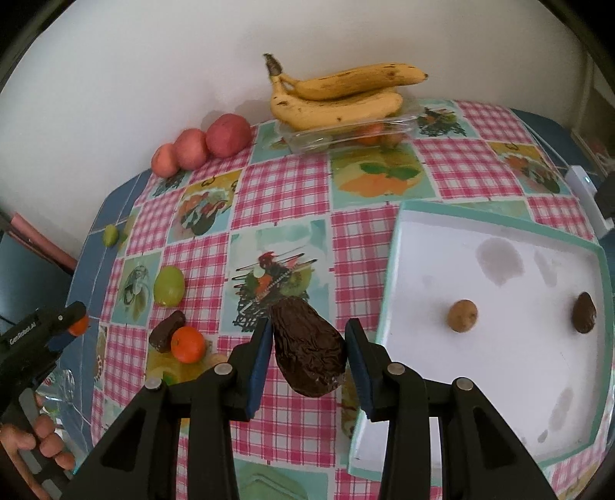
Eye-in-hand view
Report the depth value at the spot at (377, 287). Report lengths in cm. It's roughly 20.2 centimetres from the lens.
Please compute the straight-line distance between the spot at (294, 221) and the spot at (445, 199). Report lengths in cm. Best guess: 16.5 centimetres.
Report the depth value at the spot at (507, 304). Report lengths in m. Depth: 0.153 metres.
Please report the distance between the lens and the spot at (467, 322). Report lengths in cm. Close to 14.3 centimetres.
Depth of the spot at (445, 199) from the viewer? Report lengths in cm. 20.9 centimetres, roughly.
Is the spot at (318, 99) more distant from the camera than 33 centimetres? No
